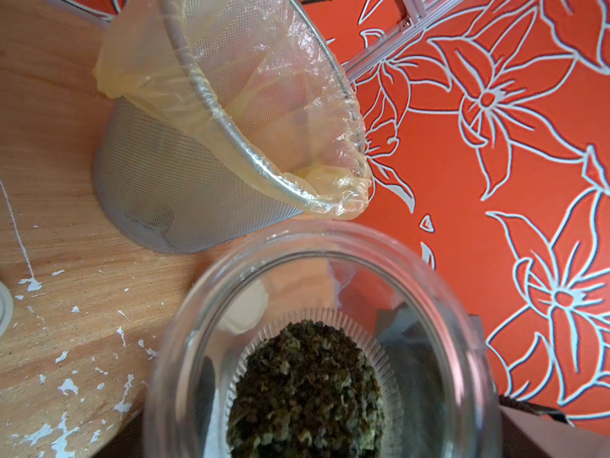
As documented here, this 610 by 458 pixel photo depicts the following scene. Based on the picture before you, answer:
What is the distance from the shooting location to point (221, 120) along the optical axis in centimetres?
17.2

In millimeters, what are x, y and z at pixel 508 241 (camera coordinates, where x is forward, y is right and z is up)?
(525, 435, -24)

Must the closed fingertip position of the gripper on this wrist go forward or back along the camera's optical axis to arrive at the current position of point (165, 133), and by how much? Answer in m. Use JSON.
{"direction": "forward", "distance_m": 0.119}

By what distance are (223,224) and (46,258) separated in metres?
0.193

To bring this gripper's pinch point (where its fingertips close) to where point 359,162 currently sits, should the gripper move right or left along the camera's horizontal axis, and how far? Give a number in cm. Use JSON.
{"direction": "right", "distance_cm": 6.4}

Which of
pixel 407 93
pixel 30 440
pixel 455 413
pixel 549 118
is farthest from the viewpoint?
pixel 407 93

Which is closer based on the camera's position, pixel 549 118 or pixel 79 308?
pixel 79 308

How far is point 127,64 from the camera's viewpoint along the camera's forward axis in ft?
0.567

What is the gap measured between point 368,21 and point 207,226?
22.89 inches

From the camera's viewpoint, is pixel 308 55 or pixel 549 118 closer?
pixel 308 55

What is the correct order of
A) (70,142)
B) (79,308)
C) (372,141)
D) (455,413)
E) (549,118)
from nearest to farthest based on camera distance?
(455,413) → (79,308) → (70,142) → (549,118) → (372,141)

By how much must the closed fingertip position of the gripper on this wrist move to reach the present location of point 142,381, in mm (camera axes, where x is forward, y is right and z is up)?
(237, -205, -128)

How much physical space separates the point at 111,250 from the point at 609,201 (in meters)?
0.801

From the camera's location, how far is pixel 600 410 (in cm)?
46.0

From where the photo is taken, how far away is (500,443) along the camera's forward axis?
0.061 meters

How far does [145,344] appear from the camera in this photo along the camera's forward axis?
1.139 ft

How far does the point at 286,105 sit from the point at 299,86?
3.4 centimetres

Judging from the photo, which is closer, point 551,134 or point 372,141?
point 551,134

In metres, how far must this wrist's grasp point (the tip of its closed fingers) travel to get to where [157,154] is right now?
0.225

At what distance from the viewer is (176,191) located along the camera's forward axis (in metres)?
0.264

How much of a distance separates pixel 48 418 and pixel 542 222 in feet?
2.562

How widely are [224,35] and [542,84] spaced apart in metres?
0.587

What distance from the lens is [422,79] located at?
1.991 feet

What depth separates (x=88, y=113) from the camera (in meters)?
0.367

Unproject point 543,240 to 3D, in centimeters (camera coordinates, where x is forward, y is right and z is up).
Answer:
(48.9, 47.8, -2.2)

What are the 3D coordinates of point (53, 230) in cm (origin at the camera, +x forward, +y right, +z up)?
(31.0, -28.7, -0.1)

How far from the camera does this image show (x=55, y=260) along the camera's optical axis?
12.01 inches
